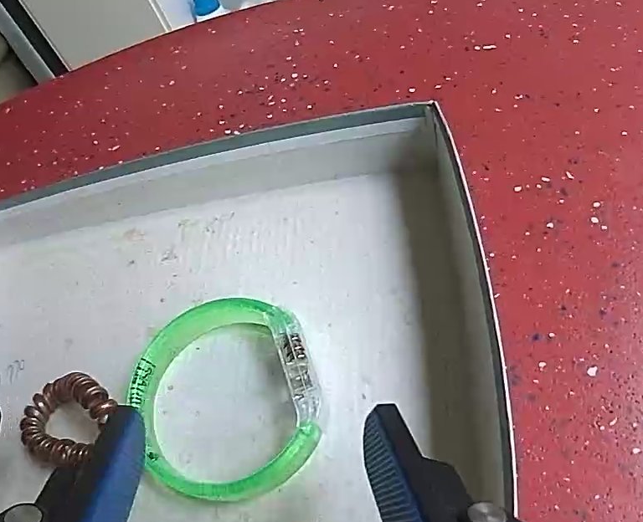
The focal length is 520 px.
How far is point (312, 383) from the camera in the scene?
16.9 centimetres

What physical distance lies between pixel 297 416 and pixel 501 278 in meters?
0.092

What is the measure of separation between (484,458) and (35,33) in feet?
3.775

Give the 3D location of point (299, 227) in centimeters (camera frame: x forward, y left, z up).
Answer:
(22.2, 0.9, 1.5)

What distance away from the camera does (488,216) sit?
0.673 feet

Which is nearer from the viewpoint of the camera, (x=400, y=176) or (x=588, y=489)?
(x=588, y=489)

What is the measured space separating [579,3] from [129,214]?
303mm

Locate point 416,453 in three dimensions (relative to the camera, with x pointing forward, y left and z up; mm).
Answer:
(95, -19, -37)

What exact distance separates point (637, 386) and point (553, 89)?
15.5cm

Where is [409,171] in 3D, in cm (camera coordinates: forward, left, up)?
(22.2, -3.9, 3.9)

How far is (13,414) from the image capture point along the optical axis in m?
0.200

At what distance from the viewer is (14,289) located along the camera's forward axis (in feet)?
0.809

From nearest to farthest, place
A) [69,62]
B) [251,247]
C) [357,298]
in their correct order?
1. [357,298]
2. [251,247]
3. [69,62]

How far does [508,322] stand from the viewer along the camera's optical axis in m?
0.179

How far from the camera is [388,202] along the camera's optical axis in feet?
0.713

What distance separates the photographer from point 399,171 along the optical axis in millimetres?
223

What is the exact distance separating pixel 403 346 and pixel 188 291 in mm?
95

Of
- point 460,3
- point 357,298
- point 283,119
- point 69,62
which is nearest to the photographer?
point 357,298

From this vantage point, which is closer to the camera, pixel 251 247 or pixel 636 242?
pixel 636 242

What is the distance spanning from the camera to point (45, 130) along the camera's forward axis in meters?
0.340

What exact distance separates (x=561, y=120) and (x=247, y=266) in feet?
0.541

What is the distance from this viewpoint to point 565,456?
5.80 inches

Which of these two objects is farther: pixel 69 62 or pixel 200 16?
pixel 200 16
